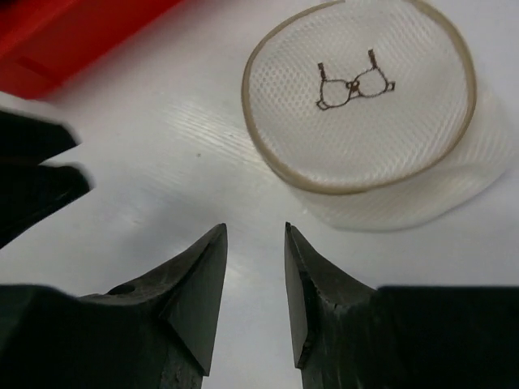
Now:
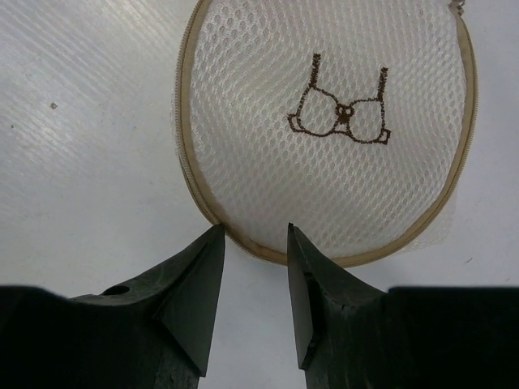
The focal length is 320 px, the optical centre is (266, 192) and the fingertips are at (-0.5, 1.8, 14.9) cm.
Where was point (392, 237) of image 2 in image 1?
[437, 154]
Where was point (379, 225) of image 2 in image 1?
[418, 149]
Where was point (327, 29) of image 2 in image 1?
[321, 50]
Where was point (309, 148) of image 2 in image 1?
[337, 115]
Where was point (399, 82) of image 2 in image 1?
[386, 52]
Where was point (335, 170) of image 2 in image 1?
[361, 121]
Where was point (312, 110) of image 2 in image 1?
[330, 93]
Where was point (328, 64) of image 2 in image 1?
[329, 65]
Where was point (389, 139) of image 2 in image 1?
[395, 86]
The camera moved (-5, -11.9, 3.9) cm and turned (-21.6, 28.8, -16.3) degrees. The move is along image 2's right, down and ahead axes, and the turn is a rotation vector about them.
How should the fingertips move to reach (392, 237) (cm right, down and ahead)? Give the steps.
In image 1: (437, 154)
Lens distortion: small
Corrected for the turn = (437, 154) rotated by (21.6, -28.8, 16.3) degrees = (290, 61)
Shift in y = 61 - 237 = -176 px
Pixels from centre = 61 - 192 = -131 px
Depth = (focal length * move down - pixels from centre * move ahead) / shift = (320 * (-11.9) - (-131) * 3.9) / (-176) = (-3808 - (-510.9)) / (-176) = -3297.1 / (-176) = 18.7 cm
Right of the camera = (x - centre x) * depth / focal length = (392 - 266) * 18.7 / 320 = 7.4 cm
Down from the camera = (y - centre y) * depth / focal length = (237 - 192) * 18.7 / 320 = 2.6 cm
Offset = (right, down, depth) - fingertips = (7.4, 2.6, 18.7) - (-0.5, 1.8, 14.9) = (7.9, 0.8, 3.8) cm
Would the fingertips close on that exact spot? no
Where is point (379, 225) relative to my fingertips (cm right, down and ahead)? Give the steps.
In image 1: (418, 149)
Lens distortion: small
Corrected for the turn = (418, 149) rotated by (21.6, -28.8, 16.3) degrees = (277, 49)
Shift in y = 49 - 225 = -176 px
Pixels from centre = 49 - 192 = -143 px
Depth = (focal length * move down - pixels from centre * move ahead) / shift = (320 * (-11.9) - (-143) * 3.9) / (-176) = (-3808 - (-557.7)) / (-176) = -3250.3 / (-176) = 18.5 cm
Right of the camera = (x - centre x) * depth / focal length = (379 - 266) * 18.5 / 320 = 6.5 cm
Down from the camera = (y - centre y) * depth / focal length = (225 - 192) * 18.5 / 320 = 1.9 cm
Offset = (right, down, depth) - fingertips = (6.5, 1.9, 18.5) - (-0.5, 1.8, 14.9) = (7.0, 0.1, 3.6) cm
Would the fingertips close on that exact spot? no
